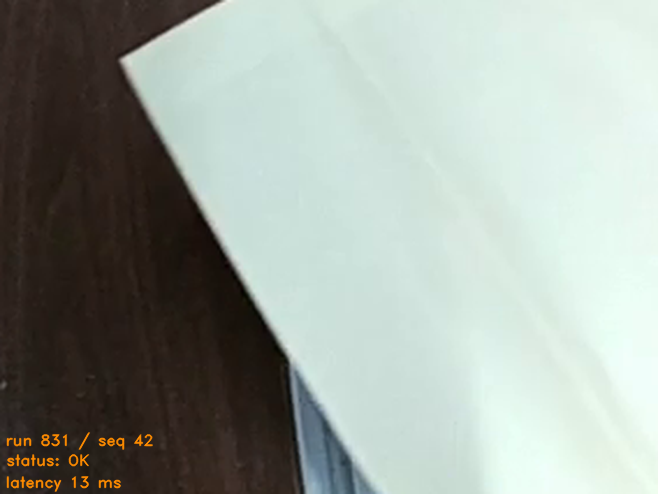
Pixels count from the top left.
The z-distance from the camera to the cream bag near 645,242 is 7.0 inches.
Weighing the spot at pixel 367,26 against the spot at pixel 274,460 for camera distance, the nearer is the spot at pixel 367,26.
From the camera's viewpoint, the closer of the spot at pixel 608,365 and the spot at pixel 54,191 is the spot at pixel 608,365.
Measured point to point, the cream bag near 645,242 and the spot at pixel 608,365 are 1.3 inches apart.
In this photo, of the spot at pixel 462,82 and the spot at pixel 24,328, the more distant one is the spot at pixel 24,328.
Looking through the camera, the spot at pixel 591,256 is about 7.0 inches away.
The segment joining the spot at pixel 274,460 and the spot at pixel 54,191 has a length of 5.6 inches.
